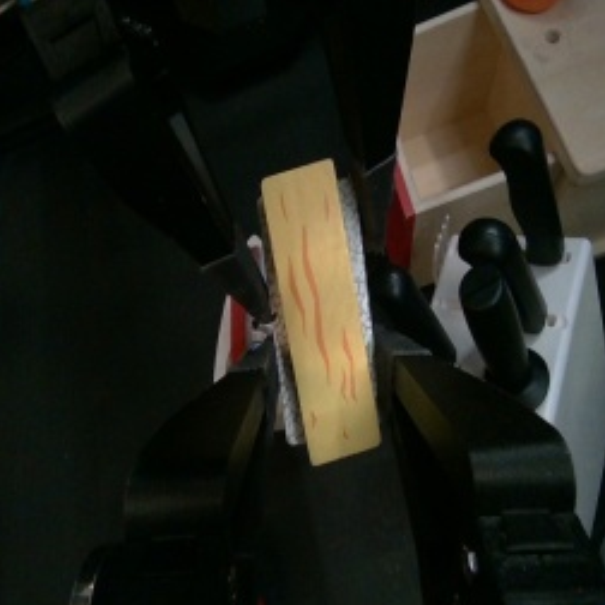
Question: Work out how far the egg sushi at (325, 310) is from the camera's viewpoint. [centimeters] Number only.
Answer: 11.8

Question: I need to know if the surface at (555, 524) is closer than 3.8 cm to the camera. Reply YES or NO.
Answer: NO.

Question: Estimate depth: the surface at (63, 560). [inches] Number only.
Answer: 10.0

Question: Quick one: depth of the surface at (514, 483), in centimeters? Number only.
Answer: 7.0

